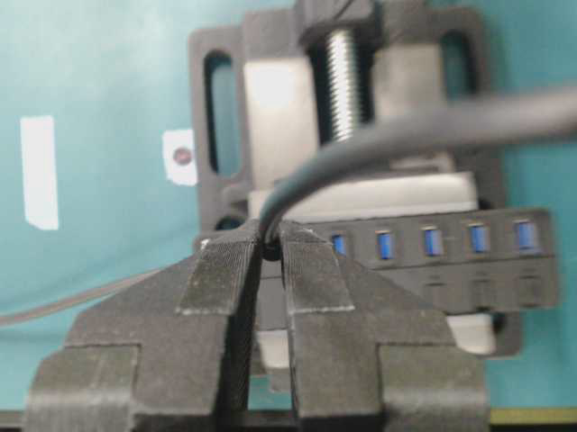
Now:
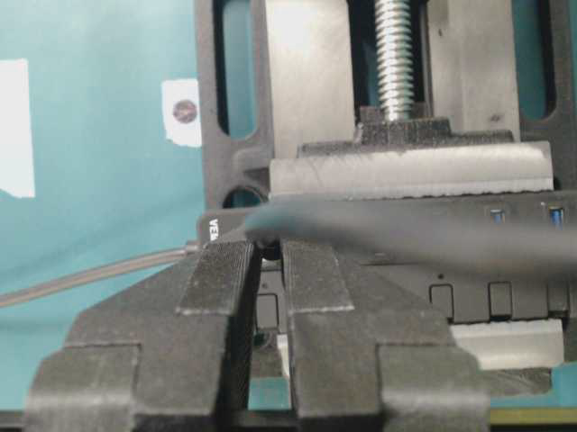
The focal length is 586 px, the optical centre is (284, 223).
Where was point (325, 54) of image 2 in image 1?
[293, 108]
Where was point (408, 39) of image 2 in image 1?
[360, 94]
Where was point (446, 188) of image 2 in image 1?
[388, 211]
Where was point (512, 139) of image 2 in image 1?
[440, 172]
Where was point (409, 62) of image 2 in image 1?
[361, 112]
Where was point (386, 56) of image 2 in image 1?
[341, 108]
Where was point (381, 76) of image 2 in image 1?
[337, 124]
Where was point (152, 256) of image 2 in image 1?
[156, 271]
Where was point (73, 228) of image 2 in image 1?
[89, 254]
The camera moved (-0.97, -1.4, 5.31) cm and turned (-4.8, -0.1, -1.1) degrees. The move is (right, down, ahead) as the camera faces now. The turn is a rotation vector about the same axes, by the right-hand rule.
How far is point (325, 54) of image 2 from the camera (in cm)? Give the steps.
Same point in image 1: (293, 108)
Lens distortion: small
Corrected for the turn = (293, 108) rotated by (4.8, 0.1, 1.1) degrees = (297, 56)
Disparity in x = 297 − 325 = -28 px
Pixels from centre = 297 − 284 = 13 px
Depth = (focal length × move right − pixels from centre × move ahead) / disparity = (586 × (-0.97) − 13 × 5.31) / (-28) = (-568.42 − 69.03) / (-28) = -637.45 / (-28) = 22.8 cm
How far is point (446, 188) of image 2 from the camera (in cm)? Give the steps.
Same point in image 1: (388, 211)
Lens distortion: small
Corrected for the turn = (388, 211) rotated by (4.8, 0.1, 1.1) degrees = (390, 164)
Disparity in x = 390 − 446 = -56 px
Pixels from centre = 390 − 284 = 106 px
Depth = (focal length × move right − pixels from centre × move ahead) / disparity = (586 × (-0.97) − 106 × 5.31) / (-56) = (-568.42 − 562.86) / (-56) = -1131.28 / (-56) = 20.2 cm
